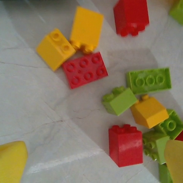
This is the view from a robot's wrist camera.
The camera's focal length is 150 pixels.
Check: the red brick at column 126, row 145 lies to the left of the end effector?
No.
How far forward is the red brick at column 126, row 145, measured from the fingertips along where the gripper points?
6.1 cm.
